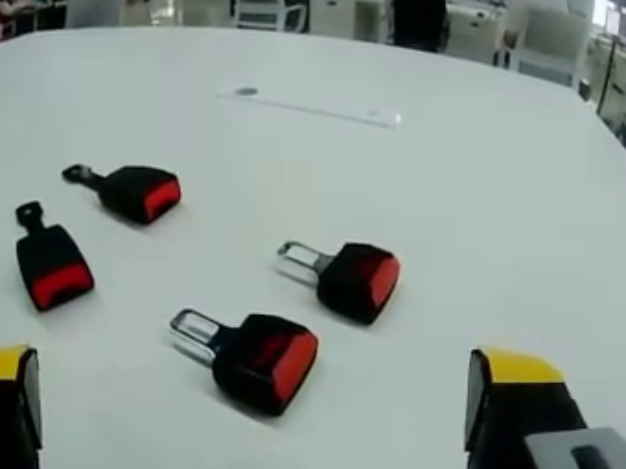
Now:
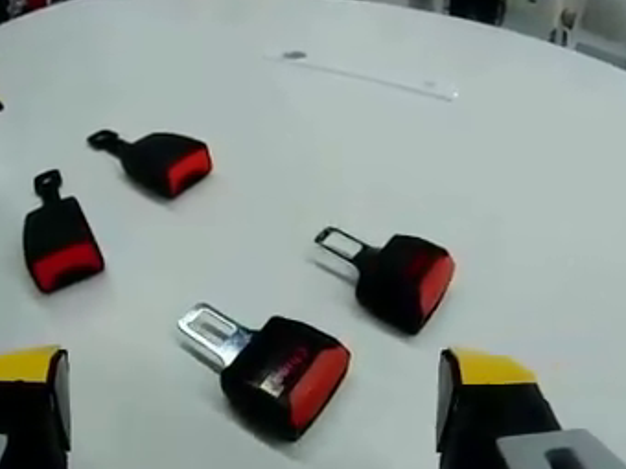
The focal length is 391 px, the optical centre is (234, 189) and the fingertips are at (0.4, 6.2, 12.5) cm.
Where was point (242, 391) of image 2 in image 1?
[231, 377]
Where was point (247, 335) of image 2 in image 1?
[229, 332]
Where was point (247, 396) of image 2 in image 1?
[235, 381]
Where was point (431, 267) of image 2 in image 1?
[379, 268]
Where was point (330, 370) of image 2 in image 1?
[303, 354]
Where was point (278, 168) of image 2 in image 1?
[240, 194]
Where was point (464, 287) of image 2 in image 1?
[410, 285]
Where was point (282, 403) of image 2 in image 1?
[267, 382]
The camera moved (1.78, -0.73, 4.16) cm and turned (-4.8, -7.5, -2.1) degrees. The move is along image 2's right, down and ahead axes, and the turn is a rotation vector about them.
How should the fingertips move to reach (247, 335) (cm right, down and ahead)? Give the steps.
In image 1: (229, 332)
Lens distortion: small
With the camera's turn undone = (229, 332) rotated by (4.8, 7.5, 2.1) degrees = (275, 297)
Disparity in y = 297 - 335 = -38 px
Pixels from centre = 297 - 189 = 108 px
Depth = (focal length * move down - pixels from centre * move ahead) / disparity = (391 * (-0.73) - 108 * 4.16) / (-38) = (-285.43 - 449.28) / (-38) = -734.71 / (-38) = 19.3 cm
Right of the camera ≈ 0.7 cm
Down from the camera ≈ 7.6 cm
Offset = (right, down, depth) - fingertips = (0.7, 7.6, 19.3) - (0.4, 6.2, 12.5) = (0.3, 1.4, 6.8) cm
Between the fingers? no
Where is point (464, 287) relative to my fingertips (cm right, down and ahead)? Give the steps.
In image 1: (410, 285)
Lens distortion: too large to triangulate
Depth ≈ 21.5 cm
Right of the camera ≈ 14.9 cm
Down from the camera ≈ 6.4 cm
Offset = (right, down, depth) - fingertips = (14.9, 6.4, 21.5) - (0.4, 6.2, 12.5) = (14.5, 0.2, 9.0) cm
Between the fingers? no
